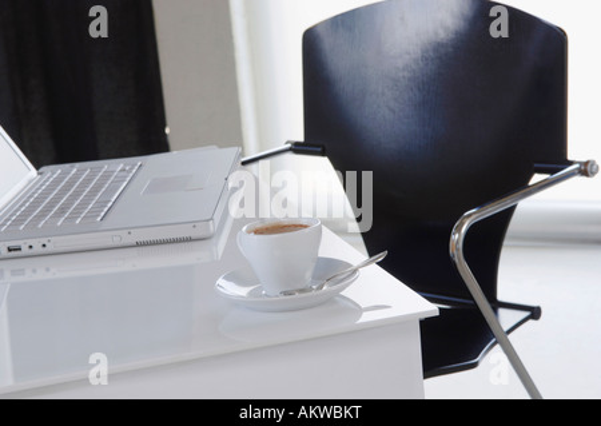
In terms of distance to the camera, between the chair seat at (464, 337) and the metal spoon at (335, 275) the larger belongs to the chair seat.
To fit around the white cup at (282, 253), the fingers should spread 0.08 m.
Measured end to end, the white saucer at (263, 302) is approximately 0.15 m.
